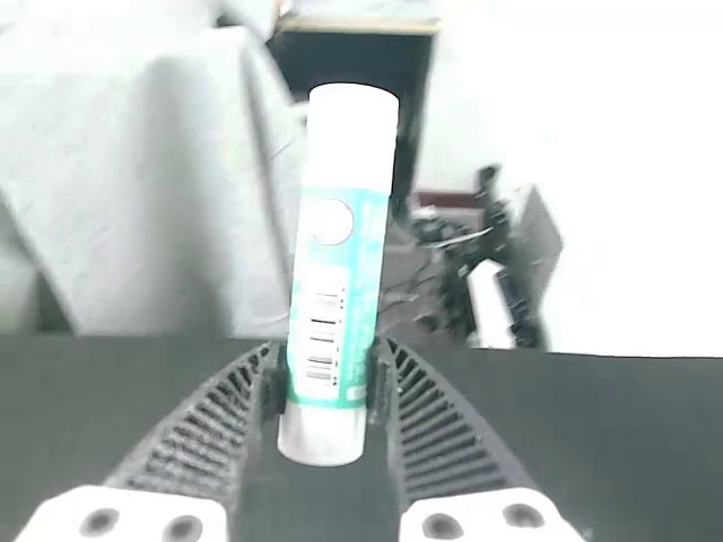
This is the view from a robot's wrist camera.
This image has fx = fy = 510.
Depth to point [342, 489], please. (in cm) Answer in JSON. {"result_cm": 40.6}
Need depth of point [231, 158] from the camera. (in cm) Answer in JSON. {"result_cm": 53.5}
What distance separates point [186, 298] from the camera? (in cm) Answer in JSON. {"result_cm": 60.9}
is the camera less than 6cm away from point [390, 399]
Answer in JSON. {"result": false}
does point [465, 427] exceed 6cm in distance from the camera
Answer in JSON. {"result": true}
How far away does point [44, 351] sit from the point where this was shot? (in cm) Answer in JSON. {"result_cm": 51.6}
Depth to point [519, 443], please. (in cm) Answer in JSON. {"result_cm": 42.8}
